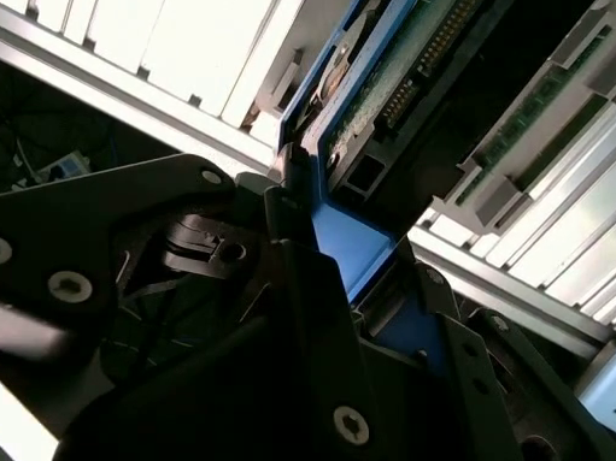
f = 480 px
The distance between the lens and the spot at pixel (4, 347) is 64 millimeters.
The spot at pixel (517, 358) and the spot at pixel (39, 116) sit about 1346 millimeters from each other.
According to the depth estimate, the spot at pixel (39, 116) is 1190 millimeters from the camera.
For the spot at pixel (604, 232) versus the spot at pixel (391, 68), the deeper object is the spot at pixel (604, 232).
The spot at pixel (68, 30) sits 312 millimeters from the camera.
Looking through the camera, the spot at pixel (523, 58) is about 110 millimeters away.
